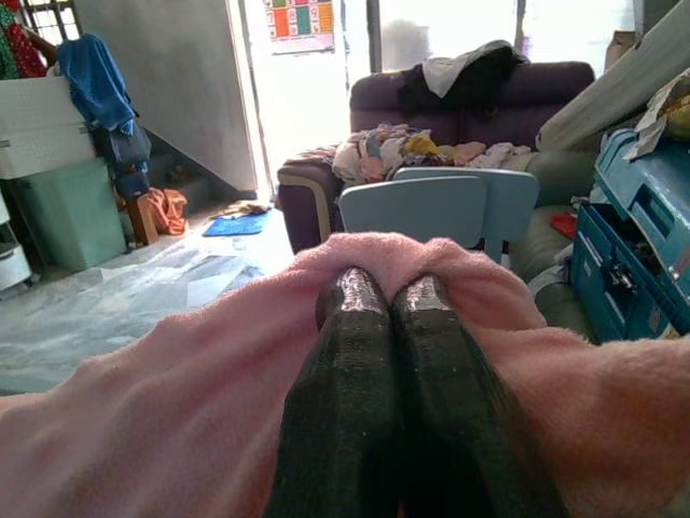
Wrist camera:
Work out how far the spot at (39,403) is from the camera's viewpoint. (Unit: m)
roughly 0.12 meters
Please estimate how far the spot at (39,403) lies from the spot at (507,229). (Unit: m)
roughly 1.09 meters
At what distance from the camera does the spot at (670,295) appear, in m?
roughly 0.52 meters
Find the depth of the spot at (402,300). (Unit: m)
roughly 0.09 meters
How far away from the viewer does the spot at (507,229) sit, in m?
roughly 1.09 meters
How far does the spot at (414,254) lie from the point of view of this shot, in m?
roughly 0.10 meters
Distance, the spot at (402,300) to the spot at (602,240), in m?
roughly 0.80 meters
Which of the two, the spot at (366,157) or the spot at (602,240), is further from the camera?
the spot at (366,157)
